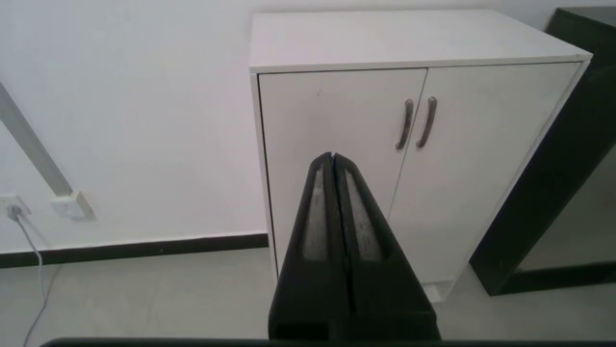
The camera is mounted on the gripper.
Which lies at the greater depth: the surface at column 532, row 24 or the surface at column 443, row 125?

I think the surface at column 532, row 24.

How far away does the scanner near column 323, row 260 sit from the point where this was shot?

I can't tell, because I don't see any scanner.

